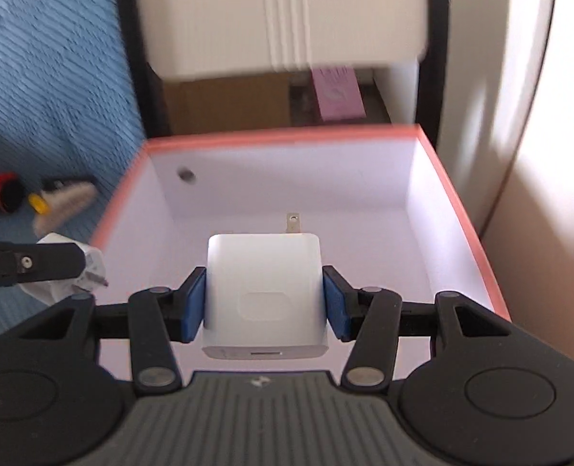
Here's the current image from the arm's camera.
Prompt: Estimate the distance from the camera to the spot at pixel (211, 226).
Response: around 0.425 meters

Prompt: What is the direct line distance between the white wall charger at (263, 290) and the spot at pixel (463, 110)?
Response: around 0.496 meters

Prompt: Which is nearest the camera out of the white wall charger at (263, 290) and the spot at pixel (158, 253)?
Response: the white wall charger at (263, 290)

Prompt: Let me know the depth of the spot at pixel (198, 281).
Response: around 0.113 meters

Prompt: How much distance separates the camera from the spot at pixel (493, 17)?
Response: around 0.322 meters

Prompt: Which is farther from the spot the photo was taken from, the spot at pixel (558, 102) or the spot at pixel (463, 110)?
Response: the spot at pixel (463, 110)

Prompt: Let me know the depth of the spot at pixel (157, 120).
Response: around 0.355 meters

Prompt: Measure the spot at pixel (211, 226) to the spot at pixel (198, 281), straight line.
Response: around 0.320 meters

